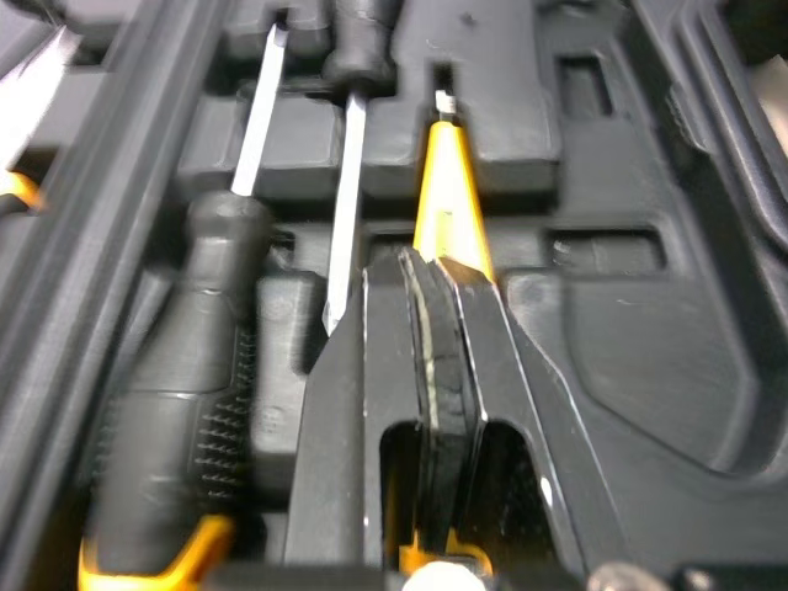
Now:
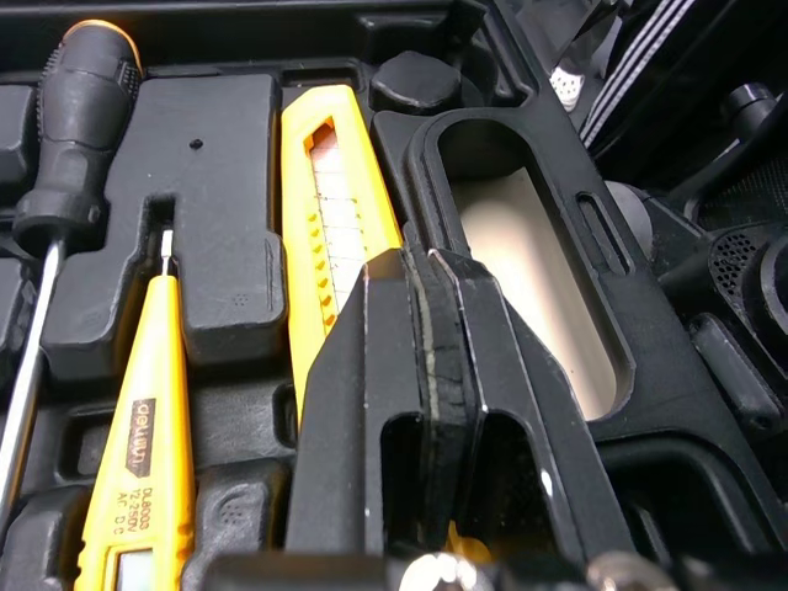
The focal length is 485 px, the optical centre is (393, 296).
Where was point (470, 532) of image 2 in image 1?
on the gripper
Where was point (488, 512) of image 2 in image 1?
on the gripper
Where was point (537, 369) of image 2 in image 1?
on the gripper
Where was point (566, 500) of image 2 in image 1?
on the gripper
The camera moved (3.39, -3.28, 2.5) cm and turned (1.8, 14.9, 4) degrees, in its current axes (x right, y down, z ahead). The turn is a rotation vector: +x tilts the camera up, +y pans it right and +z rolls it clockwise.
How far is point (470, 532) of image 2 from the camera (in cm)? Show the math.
Same point in image 1: it moves with the camera, so can't triangulate
Depth ≈ 6.5 cm
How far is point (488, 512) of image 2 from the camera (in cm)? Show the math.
Same point in image 1: it moves with the camera, so can't triangulate
Depth ≈ 6.2 cm
